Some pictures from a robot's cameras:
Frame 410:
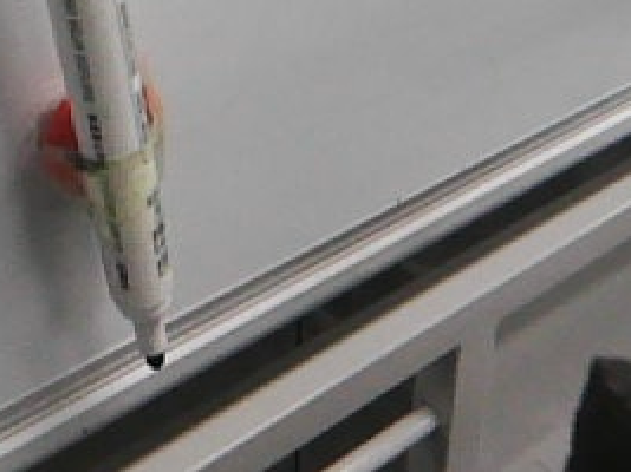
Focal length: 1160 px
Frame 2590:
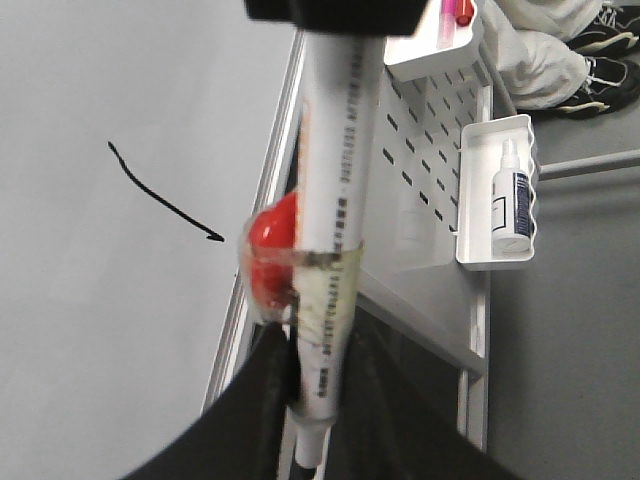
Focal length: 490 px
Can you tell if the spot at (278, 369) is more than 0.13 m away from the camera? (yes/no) no
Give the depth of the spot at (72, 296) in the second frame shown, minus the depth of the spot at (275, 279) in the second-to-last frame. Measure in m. -0.131 m
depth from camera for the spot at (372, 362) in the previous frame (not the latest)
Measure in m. 0.375 m
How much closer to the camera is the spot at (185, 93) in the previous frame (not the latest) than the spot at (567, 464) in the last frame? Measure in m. 0.560 m
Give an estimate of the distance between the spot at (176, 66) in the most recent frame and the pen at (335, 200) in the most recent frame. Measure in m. 0.195 m
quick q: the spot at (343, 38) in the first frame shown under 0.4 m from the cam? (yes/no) yes
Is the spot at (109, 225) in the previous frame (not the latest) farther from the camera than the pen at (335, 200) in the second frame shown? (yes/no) yes
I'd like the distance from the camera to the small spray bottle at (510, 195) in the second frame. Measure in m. 0.568 m
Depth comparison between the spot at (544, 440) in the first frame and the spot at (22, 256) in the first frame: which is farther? the spot at (544, 440) in the first frame
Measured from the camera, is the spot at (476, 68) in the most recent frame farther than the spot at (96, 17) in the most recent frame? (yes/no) yes
